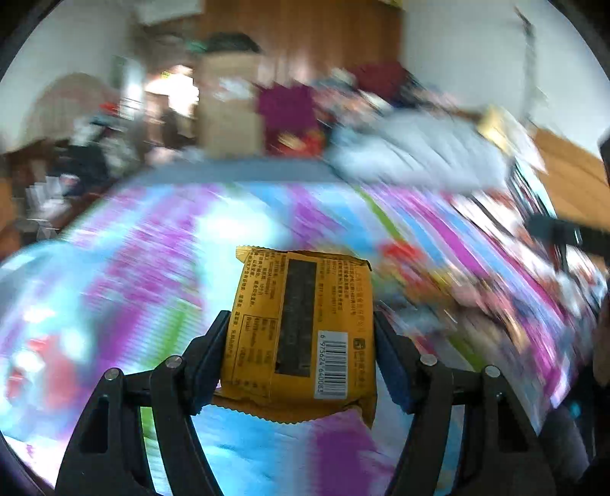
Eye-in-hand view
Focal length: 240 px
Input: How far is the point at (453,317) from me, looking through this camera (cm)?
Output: About 32.4 cm.
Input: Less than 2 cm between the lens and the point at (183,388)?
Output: No.
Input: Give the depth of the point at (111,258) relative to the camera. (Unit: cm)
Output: About 38.1 cm.
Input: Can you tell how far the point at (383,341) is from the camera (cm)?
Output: About 9.0 cm.
